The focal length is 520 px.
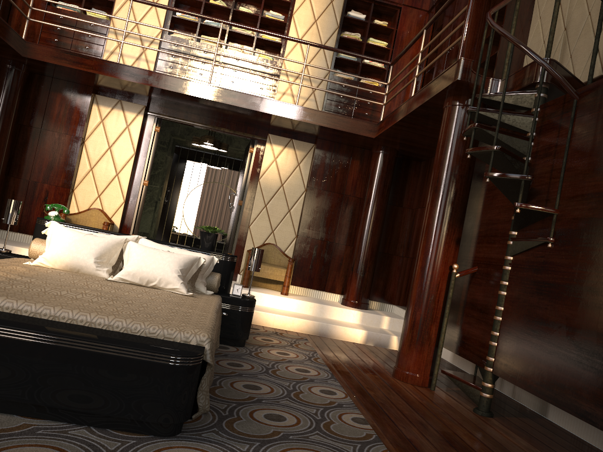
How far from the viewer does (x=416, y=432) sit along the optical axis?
2.72m

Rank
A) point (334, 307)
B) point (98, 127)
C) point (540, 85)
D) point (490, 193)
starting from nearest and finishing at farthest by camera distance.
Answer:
point (540, 85) < point (490, 193) < point (334, 307) < point (98, 127)

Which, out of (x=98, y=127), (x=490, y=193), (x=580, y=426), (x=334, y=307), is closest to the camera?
(x=580, y=426)

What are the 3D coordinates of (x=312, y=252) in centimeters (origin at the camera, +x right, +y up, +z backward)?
(14, -33, -638)

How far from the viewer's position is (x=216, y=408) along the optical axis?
244 cm

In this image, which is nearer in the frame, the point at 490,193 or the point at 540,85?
the point at 540,85

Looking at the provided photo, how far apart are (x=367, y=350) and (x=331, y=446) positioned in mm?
2804

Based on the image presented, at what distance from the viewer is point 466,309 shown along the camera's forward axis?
389 centimetres

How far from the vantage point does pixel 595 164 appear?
9.12 feet

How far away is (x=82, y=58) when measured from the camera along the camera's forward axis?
5.45m

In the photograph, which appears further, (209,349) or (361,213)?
(361,213)

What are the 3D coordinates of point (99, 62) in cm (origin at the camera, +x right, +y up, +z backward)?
(-211, 172, -547)

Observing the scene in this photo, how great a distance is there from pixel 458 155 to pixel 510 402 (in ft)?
6.25

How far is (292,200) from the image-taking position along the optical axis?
6449mm

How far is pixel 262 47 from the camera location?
6820 millimetres

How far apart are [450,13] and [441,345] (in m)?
4.06

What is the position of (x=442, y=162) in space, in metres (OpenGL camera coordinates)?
(1.08, 0.49, -3.98)

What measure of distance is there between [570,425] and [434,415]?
3.28 ft

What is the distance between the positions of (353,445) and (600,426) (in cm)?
113

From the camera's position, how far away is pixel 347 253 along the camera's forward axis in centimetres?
643

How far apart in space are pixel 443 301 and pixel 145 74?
3.84 m

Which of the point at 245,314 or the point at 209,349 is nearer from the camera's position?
the point at 209,349

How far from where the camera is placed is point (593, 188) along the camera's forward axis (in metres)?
2.76
